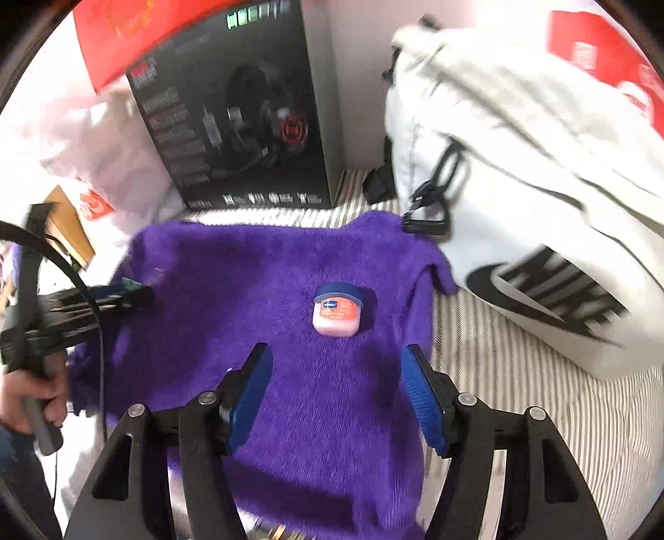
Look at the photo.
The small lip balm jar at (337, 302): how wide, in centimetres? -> 3.3 centimetres
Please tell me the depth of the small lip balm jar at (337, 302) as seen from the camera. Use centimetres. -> 17.8 centimetres
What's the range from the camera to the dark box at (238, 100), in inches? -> 6.9 inches
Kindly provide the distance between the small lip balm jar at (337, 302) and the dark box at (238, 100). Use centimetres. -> 19.9 centimetres
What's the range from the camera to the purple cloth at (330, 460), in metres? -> 0.134 metres
